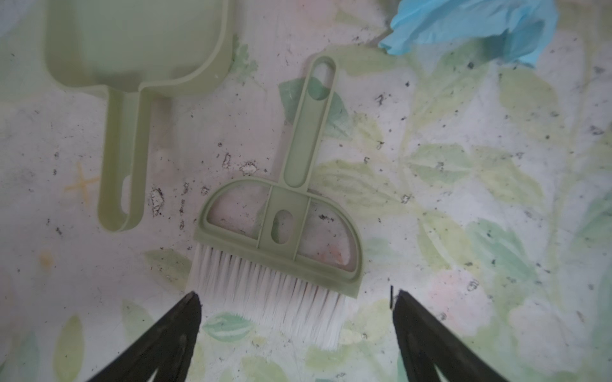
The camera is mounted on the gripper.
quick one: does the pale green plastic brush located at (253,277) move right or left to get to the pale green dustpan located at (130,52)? left
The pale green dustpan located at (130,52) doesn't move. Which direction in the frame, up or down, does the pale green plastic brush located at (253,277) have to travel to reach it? up
